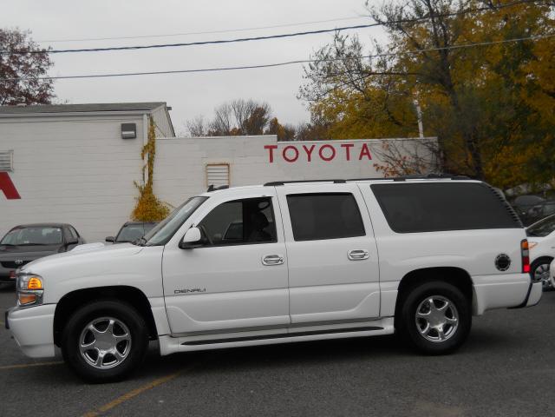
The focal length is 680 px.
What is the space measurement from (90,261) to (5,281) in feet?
30.9

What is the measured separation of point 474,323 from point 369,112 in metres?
19.2

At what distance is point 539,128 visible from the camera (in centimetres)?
2108

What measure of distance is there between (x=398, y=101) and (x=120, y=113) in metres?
10.2

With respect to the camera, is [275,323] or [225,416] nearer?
[225,416]

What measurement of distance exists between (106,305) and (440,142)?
1759 cm

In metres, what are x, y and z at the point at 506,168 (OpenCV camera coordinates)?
(7.41, -1.27, 22.08)

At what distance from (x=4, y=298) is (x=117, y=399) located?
8873mm

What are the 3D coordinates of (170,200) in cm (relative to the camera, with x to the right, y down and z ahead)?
(-352, -27, 2247)

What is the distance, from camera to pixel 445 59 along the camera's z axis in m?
22.6

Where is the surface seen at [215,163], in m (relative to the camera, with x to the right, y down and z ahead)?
(-2.04, -1.47, 22.45)

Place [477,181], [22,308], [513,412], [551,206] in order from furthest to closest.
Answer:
1. [551,206]
2. [477,181]
3. [22,308]
4. [513,412]

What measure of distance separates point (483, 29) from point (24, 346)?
792 inches

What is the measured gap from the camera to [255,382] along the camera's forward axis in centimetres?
644

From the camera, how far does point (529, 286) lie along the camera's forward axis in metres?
7.45

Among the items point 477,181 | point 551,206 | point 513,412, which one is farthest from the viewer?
point 551,206

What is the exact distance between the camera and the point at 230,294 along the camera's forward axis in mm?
6699

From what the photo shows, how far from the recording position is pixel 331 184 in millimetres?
7391

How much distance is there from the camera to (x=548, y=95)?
814 inches

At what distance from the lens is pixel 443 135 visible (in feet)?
72.3

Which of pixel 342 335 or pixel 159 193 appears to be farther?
pixel 159 193

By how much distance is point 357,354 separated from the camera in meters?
7.54

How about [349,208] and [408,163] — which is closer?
[349,208]
